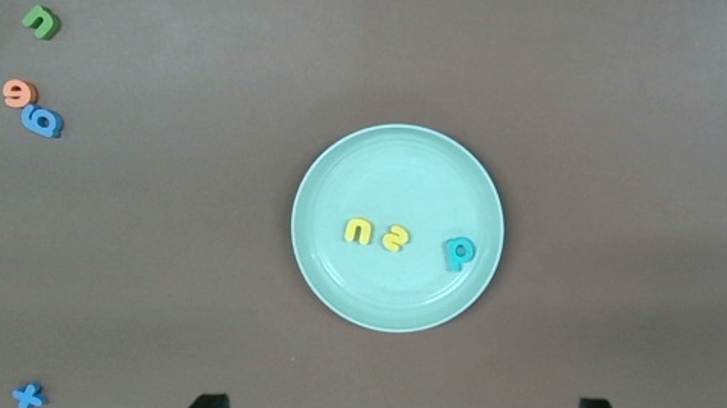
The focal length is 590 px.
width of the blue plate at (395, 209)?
about 19.9 centimetres
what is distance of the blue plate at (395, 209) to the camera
about 56.9 centimetres
